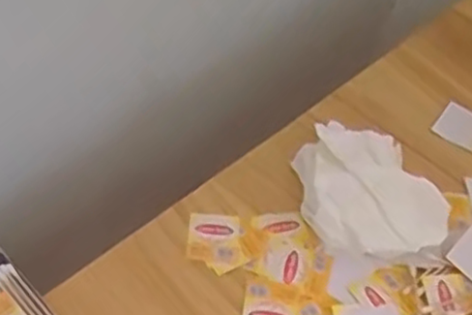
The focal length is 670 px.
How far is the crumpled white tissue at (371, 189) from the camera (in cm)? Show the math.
Edges: (300, 206), (450, 206)
True size ~ 11.4 cm
Size in pixels = 450 - 300 = 150 px
Distance = focal length * true size / size in pixels = 670 * 11.4 / 150 = 50.9 cm
